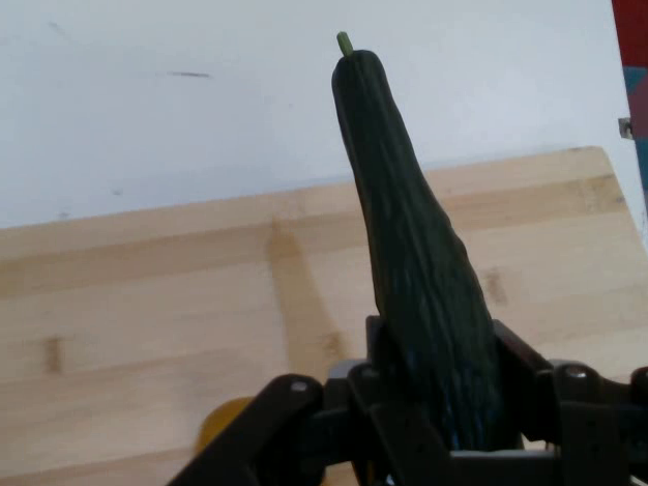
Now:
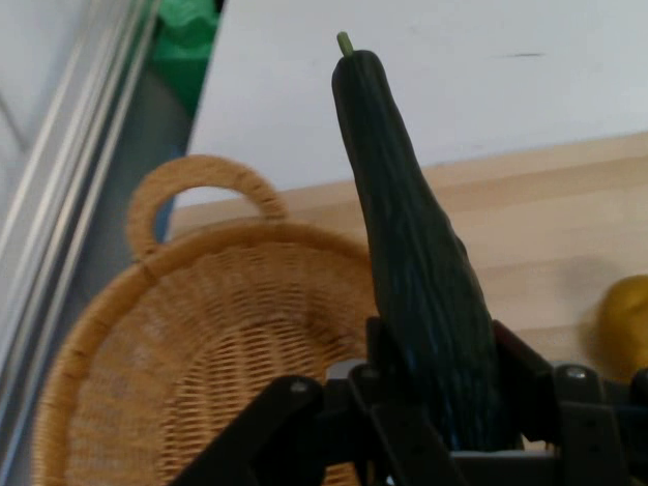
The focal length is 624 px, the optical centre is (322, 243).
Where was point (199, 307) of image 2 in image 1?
out of view
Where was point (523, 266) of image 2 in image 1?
[144, 369]
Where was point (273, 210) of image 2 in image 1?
out of view
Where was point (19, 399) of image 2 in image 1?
out of view
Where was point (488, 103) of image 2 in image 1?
[140, 136]
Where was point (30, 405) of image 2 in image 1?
out of view
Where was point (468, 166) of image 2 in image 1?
[94, 225]
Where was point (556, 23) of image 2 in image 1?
[234, 39]
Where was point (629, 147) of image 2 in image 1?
[291, 209]
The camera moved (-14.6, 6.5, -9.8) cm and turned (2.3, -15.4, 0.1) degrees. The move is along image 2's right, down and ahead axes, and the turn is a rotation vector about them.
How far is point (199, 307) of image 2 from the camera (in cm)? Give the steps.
In image 1: out of view, so can't triangulate
Depth ≈ 45.6 cm
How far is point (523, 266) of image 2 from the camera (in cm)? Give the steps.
In image 1: (144, 369)
Lens distortion: small
With the camera's turn undone = (144, 369) rotated by (-2.3, 15.4, -0.1) degrees = (316, 390)
Parallax in x = 316 − 523 = -207 px
Pixels from centre = 316 − 322 = -6 px
Depth = (focal length × move right − pixels from centre × move ahead) ÷ parallax = (624 × (-14.6) − (-6) × (-9.8)) ÷ (-207) = (-9110.4 − 58.8) ÷ (-207) = -9169.2 ÷ (-207) = 44.3 cm
